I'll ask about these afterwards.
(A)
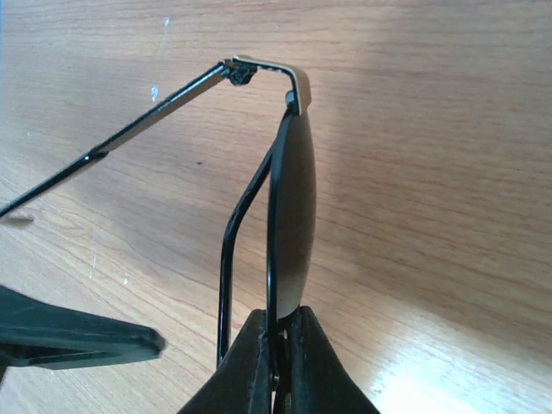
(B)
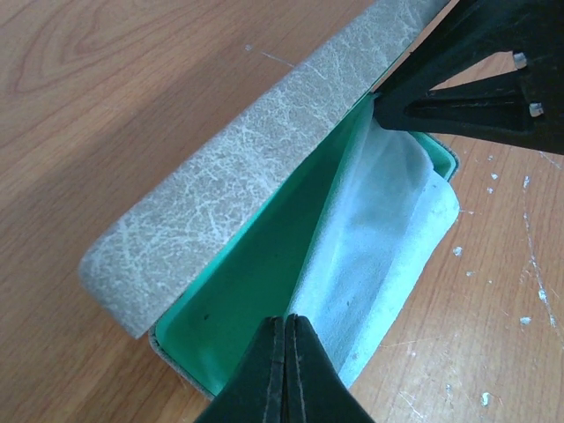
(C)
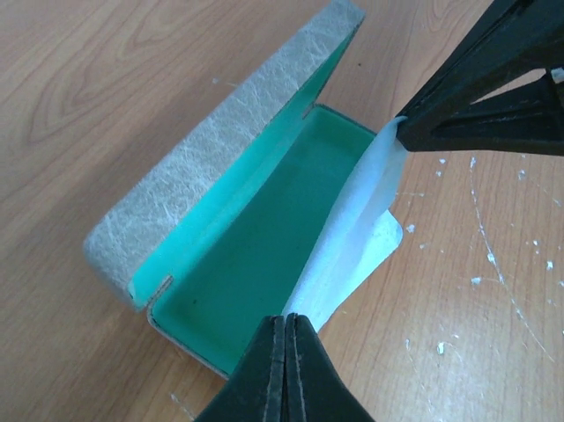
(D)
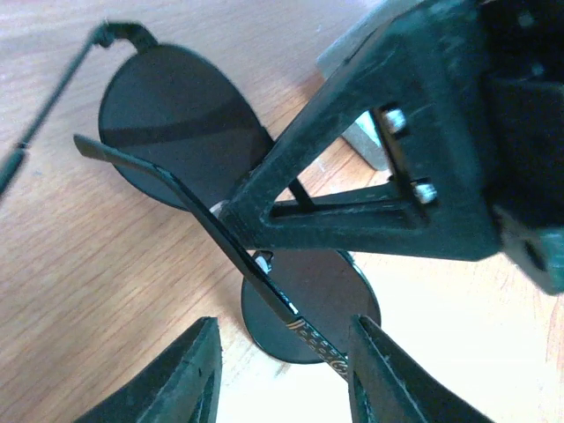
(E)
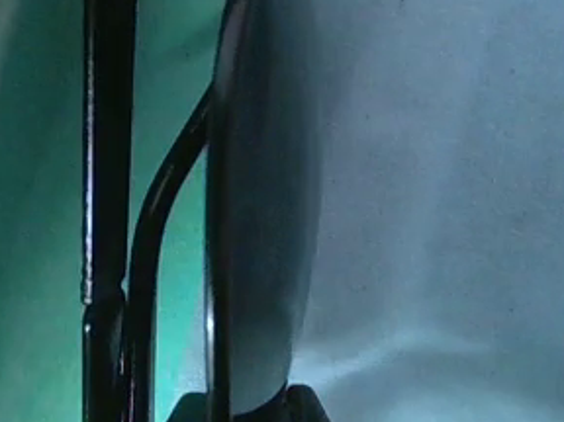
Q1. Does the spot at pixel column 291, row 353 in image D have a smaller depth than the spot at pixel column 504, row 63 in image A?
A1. no

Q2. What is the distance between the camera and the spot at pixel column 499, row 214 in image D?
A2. 8.1 cm

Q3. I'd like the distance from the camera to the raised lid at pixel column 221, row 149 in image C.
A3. 10.9 cm

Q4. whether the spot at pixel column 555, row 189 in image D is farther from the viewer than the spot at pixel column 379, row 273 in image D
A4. no

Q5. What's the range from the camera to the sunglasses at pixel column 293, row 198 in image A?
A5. 8.5 cm

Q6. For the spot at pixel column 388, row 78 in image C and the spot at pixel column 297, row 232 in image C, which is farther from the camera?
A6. the spot at pixel column 388, row 78 in image C

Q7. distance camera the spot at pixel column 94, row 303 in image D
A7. 12.2 cm

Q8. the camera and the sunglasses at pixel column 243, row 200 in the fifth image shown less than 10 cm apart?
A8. yes

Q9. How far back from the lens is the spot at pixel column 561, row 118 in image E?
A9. 10.8 cm

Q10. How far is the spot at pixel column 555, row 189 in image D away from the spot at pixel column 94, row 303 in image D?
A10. 13.8 cm

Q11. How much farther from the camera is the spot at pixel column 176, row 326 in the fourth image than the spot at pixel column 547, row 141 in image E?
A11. 2.4 cm

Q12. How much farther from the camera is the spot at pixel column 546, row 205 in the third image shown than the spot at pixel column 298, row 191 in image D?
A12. 11.5 cm

